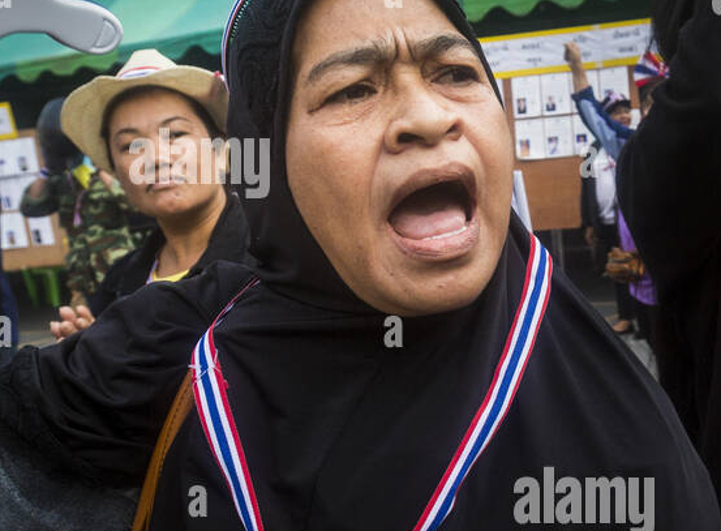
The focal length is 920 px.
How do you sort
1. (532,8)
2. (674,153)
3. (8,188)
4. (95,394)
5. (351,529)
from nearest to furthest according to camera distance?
(351,529) → (95,394) → (674,153) → (532,8) → (8,188)

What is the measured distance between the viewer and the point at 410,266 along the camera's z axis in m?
0.99

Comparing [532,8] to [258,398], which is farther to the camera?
[532,8]

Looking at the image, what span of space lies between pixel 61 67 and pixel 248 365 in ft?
25.2

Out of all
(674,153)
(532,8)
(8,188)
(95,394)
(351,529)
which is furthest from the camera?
(8,188)

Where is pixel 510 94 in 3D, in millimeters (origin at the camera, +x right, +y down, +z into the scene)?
(1292, -1532, 8465)

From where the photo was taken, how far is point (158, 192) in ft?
8.02

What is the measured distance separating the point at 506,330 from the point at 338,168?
0.26 meters

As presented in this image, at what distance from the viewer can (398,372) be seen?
1.07m

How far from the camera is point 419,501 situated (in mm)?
988

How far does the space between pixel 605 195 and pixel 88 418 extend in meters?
5.37

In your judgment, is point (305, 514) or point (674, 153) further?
point (674, 153)

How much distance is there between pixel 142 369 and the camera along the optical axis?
1199mm

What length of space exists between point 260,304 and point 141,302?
0.23 metres

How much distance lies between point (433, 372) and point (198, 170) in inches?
62.2

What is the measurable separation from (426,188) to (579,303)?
0.87 feet

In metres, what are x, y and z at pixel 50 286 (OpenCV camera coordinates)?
(-3.77, 0.26, 10.71)

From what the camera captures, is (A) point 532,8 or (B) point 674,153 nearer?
(B) point 674,153

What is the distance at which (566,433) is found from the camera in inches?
40.9

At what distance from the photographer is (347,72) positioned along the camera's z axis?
1017mm

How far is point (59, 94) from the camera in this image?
9.20m

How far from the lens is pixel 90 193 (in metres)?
3.58

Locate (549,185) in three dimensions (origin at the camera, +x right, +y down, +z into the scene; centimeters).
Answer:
(167, -74, 874)
